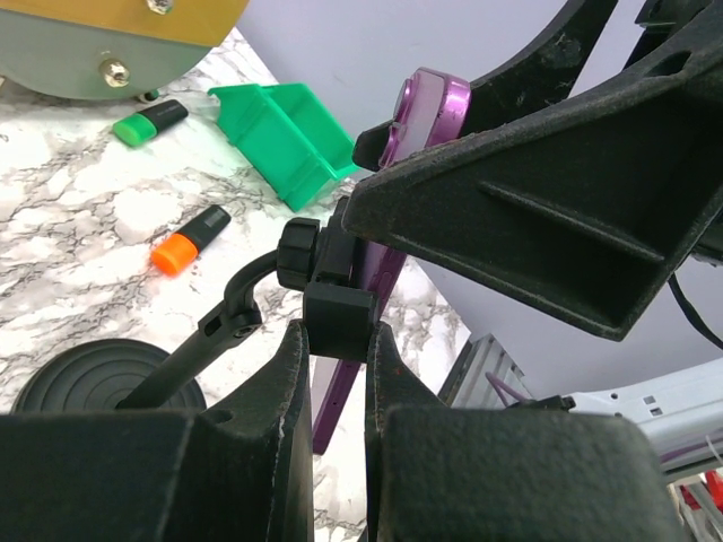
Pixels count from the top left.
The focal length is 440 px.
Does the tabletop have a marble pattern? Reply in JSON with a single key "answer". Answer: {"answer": "yes"}
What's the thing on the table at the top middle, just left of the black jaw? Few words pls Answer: a green plastic bin
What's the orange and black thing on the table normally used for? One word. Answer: Highlighting
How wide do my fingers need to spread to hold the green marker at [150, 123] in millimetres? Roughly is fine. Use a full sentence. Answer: The width across the green marker at [150, 123] works out to 30 mm.
